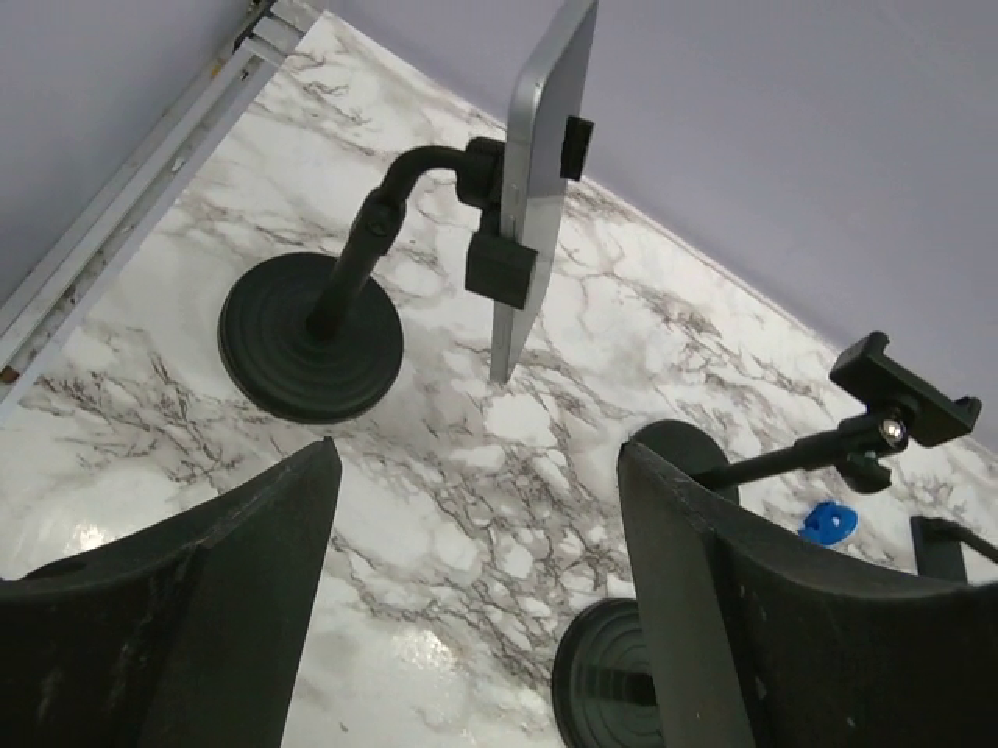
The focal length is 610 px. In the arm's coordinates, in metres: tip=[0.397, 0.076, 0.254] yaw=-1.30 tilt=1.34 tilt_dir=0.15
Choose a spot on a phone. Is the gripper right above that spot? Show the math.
Phone: at (549, 89)
Spot straight below the gripper: (290, 573)
Offset right in the image ≈ 0.007 m
Offset up in the image ≈ 0.102 m
Image right, in the arm's axes = (cos(yaw), sin(yaw)) = (cos(-1.30), sin(-1.30)) = (0.267, -0.964)
Image up, in the arm's axes = (-sin(yaw), cos(yaw)) = (0.964, 0.267)
Move = offset right × image right + offset up × image up = 0.007 × (0.267, -0.964) + 0.102 × (0.964, 0.267) = (0.100, 0.020) m
New position = tip + move = (0.397, 0.076) + (0.100, 0.020) = (0.497, 0.096) m
Length of the move = √(0.100² + 0.020²) = 0.102 m
Lined up (within 0.02 m)? 0.102 ≥ 0.02, so no
